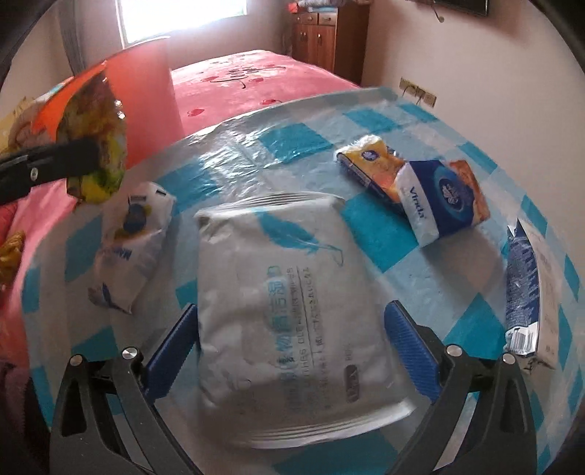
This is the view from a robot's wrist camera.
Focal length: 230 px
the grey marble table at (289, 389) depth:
Grey marble table not visible.
